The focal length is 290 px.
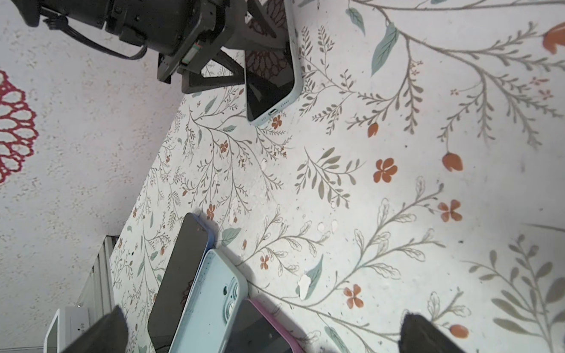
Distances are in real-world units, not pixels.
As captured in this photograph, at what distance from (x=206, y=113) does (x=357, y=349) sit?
13.05 inches

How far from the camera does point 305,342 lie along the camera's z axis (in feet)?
0.67

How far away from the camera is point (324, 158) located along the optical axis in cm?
23.5

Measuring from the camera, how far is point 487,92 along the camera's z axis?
16.7cm

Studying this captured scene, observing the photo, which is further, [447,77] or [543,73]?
[447,77]

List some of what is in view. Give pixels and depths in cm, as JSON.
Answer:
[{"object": "cased phone", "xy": [268, 92], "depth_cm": 29.6}]

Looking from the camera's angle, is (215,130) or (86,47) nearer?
(215,130)

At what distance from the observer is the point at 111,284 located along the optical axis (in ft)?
1.61

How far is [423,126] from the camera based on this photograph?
0.612 feet

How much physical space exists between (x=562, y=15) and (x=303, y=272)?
0.671ft

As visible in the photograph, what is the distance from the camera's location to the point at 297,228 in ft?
0.77

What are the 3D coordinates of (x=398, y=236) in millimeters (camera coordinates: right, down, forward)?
(70, 34, 180)

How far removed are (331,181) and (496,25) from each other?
0.437ft

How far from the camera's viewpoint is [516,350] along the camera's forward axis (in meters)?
0.13

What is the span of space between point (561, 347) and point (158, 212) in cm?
43.2

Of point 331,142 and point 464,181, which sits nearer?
point 464,181

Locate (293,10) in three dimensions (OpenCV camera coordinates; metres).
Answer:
(0.012, -0.177, 0.320)

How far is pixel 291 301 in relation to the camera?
221 millimetres
